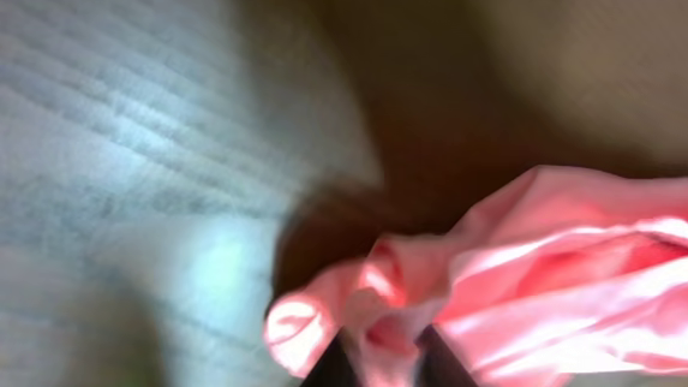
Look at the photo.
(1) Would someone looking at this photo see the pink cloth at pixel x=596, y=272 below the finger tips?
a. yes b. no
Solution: b
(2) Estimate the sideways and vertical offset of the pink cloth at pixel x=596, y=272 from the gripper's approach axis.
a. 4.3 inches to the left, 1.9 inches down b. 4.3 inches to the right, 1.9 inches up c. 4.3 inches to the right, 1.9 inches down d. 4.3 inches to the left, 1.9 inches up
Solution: c
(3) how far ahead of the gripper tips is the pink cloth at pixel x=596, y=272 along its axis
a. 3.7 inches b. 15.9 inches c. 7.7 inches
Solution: a
